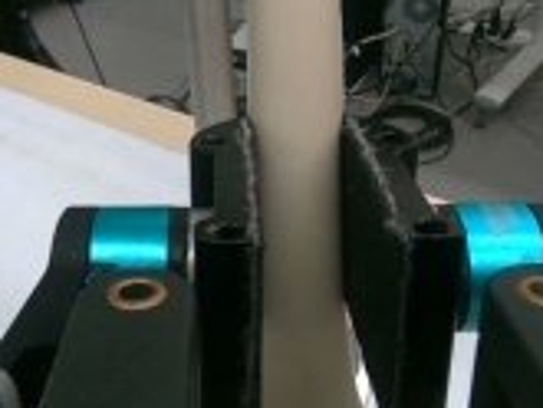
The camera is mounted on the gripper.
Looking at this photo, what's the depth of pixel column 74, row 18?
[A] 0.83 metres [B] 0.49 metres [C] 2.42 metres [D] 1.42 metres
C
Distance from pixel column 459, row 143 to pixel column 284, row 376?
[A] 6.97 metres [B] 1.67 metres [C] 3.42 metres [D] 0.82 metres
B
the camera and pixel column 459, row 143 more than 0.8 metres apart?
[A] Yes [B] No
A
